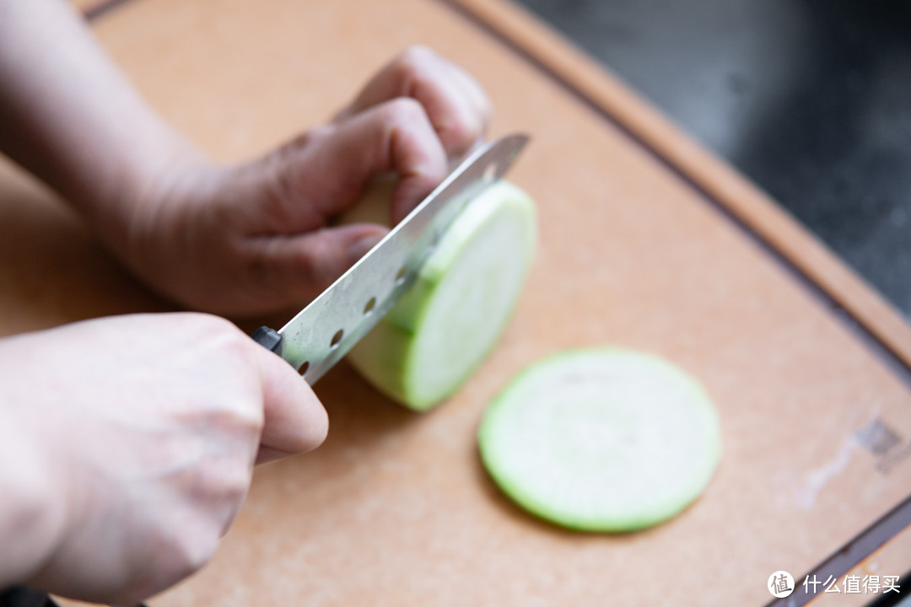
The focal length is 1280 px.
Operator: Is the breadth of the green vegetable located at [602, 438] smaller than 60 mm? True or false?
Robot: False
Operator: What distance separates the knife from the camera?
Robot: Roughly 388 mm
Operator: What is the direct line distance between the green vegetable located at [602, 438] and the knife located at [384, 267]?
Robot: Roughly 110 mm
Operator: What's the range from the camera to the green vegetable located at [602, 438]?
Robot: Roughly 446 mm
